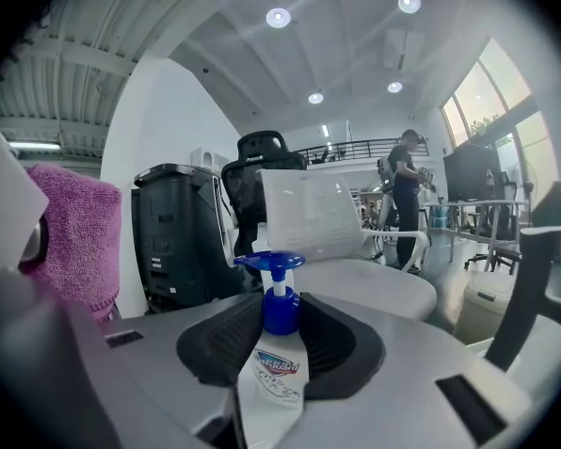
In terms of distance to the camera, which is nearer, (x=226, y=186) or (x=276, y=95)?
(x=226, y=186)

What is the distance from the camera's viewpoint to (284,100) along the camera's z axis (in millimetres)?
4490

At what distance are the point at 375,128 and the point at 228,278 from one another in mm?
6525

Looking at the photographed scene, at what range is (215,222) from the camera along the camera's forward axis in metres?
0.977

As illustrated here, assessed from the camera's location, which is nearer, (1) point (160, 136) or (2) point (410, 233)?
(2) point (410, 233)

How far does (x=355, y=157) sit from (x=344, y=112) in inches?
72.68

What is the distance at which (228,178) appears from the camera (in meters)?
0.802

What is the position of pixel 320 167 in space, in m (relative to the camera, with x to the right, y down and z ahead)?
(1.501, -2.157, 5.026)

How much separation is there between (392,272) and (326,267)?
9.99 inches

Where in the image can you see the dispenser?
(271, 364)

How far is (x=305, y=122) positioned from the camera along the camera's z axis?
192.47 inches

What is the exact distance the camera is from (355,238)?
0.625 m

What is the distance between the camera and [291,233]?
0.548 meters

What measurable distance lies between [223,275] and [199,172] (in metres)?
0.763

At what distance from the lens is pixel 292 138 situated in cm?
541.4

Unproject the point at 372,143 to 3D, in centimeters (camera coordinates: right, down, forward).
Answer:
(344.6, -304.3, 438.2)

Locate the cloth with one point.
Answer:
[73,229]

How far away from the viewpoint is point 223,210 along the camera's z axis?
1.086 metres

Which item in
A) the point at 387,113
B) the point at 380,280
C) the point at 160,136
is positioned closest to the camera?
the point at 380,280
